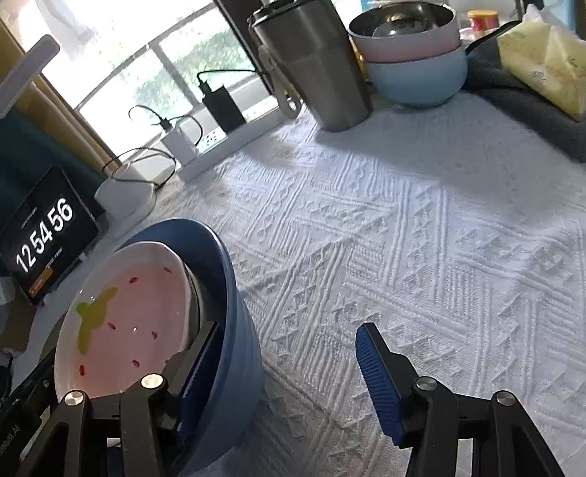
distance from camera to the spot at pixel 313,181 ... 265 mm
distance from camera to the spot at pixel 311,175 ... 274 mm
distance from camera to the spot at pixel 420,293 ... 153 mm
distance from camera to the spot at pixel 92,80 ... 1351 mm
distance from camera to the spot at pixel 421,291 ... 153 mm
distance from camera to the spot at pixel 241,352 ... 100 mm
